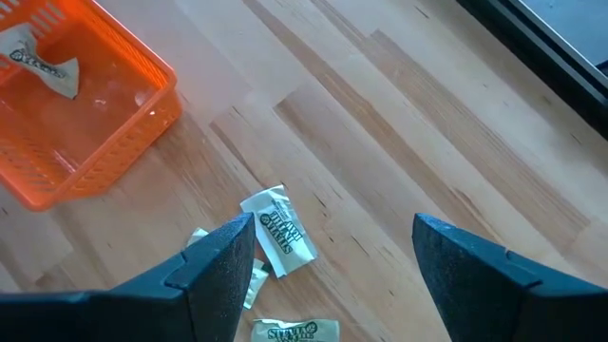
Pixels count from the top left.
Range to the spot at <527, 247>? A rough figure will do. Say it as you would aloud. twenty-three centimetres
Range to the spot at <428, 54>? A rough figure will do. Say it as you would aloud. twenty-five centimetres
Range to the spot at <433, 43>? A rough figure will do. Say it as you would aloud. twenty-six centimetres
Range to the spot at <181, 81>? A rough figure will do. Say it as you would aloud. twenty-five centimetres
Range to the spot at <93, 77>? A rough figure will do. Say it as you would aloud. twenty-four centimetres
